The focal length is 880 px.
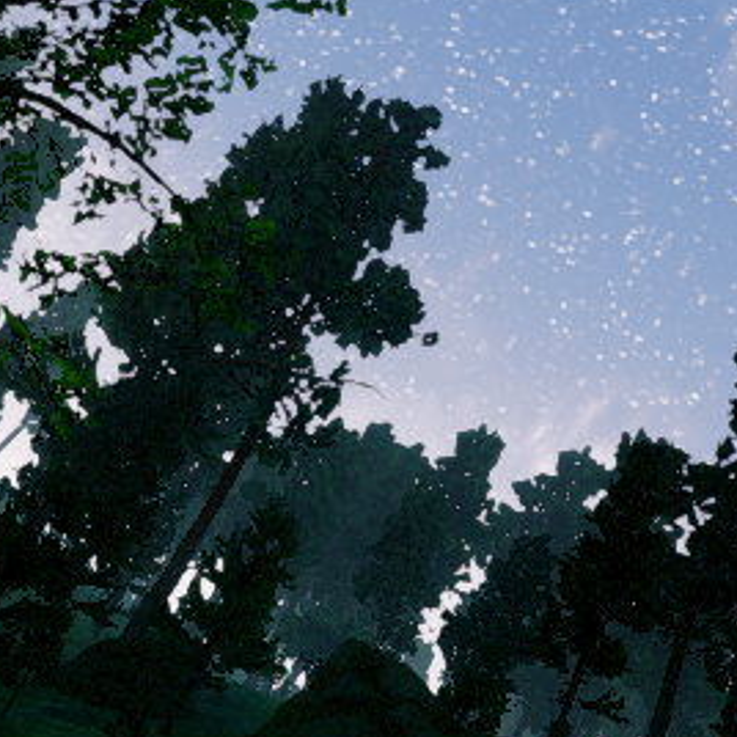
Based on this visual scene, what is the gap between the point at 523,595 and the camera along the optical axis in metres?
74.0

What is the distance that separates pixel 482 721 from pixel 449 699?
223 centimetres

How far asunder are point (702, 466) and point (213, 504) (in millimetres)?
35909

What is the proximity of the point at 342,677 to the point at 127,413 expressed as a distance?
35.0m

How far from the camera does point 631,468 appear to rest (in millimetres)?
46690

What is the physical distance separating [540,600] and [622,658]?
106 feet

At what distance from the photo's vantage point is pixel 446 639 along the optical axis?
2889 inches

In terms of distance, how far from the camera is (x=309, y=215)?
241 feet

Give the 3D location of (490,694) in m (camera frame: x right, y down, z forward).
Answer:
(6.47, 18.11, 51.88)

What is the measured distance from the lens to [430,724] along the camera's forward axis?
37.0m

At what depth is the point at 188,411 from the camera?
6864 centimetres

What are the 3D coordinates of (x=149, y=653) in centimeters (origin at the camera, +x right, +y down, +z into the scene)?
(-1616, 2041, 6359)

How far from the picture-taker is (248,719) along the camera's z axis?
67.1 metres

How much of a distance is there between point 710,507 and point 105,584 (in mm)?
41645

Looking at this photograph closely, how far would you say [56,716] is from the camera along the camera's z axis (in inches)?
2009

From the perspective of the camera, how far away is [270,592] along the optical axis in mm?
57427

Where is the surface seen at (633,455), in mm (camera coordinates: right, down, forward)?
(13324, 4269, 47780)
